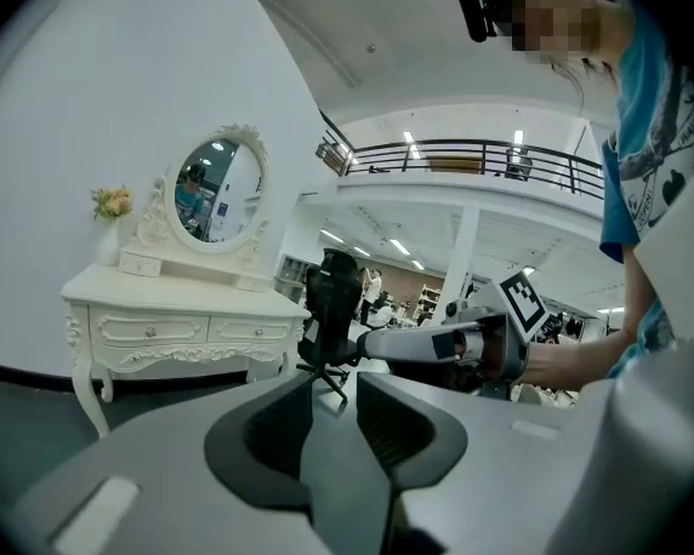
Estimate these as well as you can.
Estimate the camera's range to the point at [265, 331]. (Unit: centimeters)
71.1 cm
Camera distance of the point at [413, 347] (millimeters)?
133 mm
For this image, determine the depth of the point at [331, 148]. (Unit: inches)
127.1 in
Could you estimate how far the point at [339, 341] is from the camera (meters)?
1.217 m
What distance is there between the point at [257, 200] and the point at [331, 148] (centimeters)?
313.2 cm
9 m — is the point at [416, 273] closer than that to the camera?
yes
